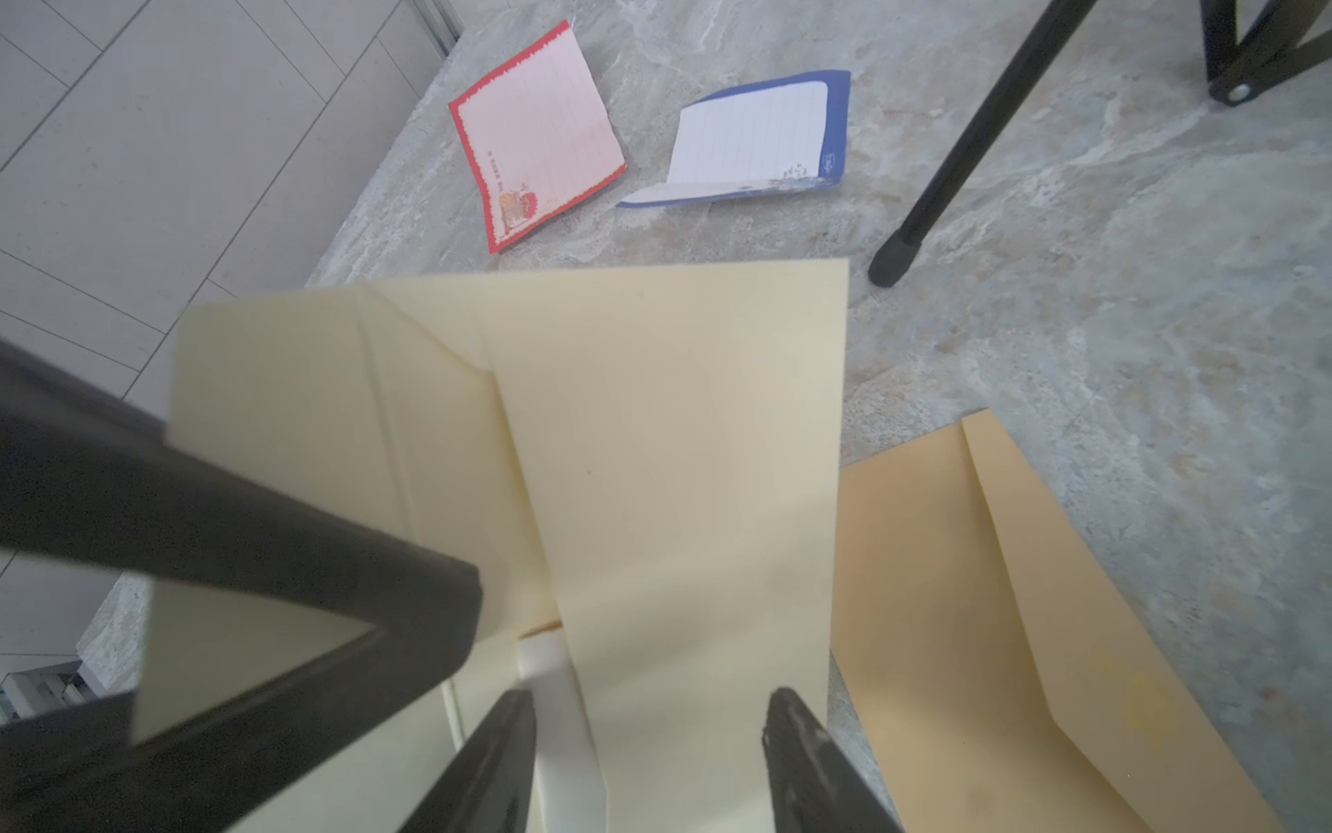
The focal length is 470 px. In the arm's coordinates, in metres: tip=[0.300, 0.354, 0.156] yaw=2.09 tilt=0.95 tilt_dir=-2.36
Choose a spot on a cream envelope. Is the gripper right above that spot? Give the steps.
Cream envelope: pixel (648, 447)
Where the gripper would land: (750, 693)
Error right in the picture ≈ 0.007 m (measured in the arm's xy plane; from this camera angle, the point appears left of the landing spot)
Error up in the picture ≈ 0.043 m
Picture right, in the arm's axes = (cos(yaw), sin(yaw)) = (cos(2.09), sin(2.09)) = (-0.496, 0.868)
Picture up, in the arm's axes = (-sin(yaw), cos(yaw)) = (-0.868, -0.496)
Move = error right × picture right + error up × picture up = 0.007 × (-0.496, 0.868) + 0.043 × (-0.868, -0.496) = (-0.041, -0.015) m
Goal = tip + move = (0.300, 0.354) + (-0.041, -0.015) = (0.259, 0.339) m
Length of the move = √((-0.041)² + (-0.015)²) = 0.044 m
Lined up (within 0.02 m)? 0.044 ≥ 0.02, so no
